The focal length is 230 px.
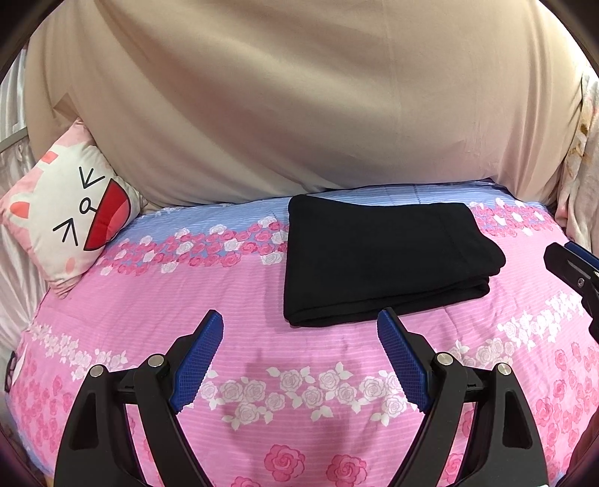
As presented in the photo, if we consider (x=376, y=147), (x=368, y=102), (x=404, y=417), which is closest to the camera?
(x=404, y=417)

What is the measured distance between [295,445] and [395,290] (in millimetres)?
193

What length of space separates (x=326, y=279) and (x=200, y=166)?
1.161 ft

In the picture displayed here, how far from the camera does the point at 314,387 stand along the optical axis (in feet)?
0.657

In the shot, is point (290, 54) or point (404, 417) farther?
point (290, 54)

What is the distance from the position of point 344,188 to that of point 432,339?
1.178ft

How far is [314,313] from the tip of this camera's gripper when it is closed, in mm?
121

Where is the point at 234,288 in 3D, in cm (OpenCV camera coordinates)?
(-9.4, 5.3, 31.9)

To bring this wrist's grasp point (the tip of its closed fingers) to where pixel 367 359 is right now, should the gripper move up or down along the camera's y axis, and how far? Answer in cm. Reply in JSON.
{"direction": "down", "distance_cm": 7.8}

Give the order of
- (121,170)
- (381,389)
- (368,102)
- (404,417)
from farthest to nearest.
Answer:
(121,170) > (368,102) > (381,389) > (404,417)

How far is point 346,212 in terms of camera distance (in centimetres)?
35.0

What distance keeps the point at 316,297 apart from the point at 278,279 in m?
0.090

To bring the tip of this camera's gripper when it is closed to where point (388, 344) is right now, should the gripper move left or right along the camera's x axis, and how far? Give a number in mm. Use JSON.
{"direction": "right", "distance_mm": 43}

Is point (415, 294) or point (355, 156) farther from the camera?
point (355, 156)

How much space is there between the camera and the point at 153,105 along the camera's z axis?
30.7 cm

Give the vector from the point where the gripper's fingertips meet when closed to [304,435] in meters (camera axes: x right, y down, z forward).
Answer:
(0.003, 0.132, 0.032)

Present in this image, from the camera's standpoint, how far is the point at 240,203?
51.6 centimetres

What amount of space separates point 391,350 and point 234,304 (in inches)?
9.49

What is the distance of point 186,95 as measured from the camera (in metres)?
0.297

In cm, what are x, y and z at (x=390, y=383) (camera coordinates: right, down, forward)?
(8.9, 13.2, 19.2)

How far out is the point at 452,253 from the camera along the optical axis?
0.260m

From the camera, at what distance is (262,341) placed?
24.9 cm

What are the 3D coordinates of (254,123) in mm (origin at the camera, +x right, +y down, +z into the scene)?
(-77, -212, 338)

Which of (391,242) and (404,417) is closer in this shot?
(404,417)

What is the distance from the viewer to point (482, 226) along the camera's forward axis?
36.4 cm

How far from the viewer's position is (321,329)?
253 mm

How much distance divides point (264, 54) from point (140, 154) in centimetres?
35.0
